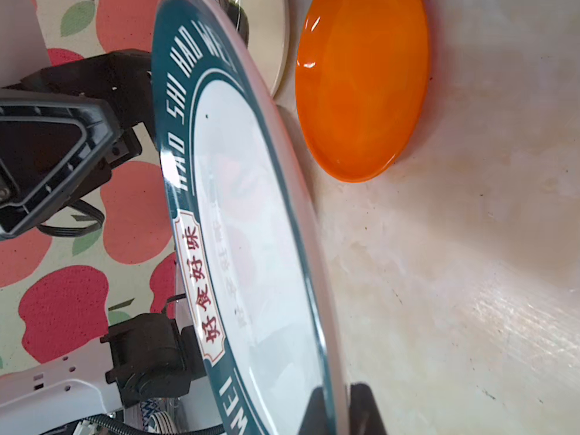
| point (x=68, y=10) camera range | 0.627 meters. |
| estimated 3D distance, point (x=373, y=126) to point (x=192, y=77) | 0.161 meters. |
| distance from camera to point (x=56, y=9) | 0.620 meters. |
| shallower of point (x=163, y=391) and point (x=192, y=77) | Point (x=192, y=77). |
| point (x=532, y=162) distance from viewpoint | 0.185 meters. |
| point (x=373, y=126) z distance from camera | 0.280 meters. |
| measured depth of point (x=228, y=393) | 0.199 meters. |
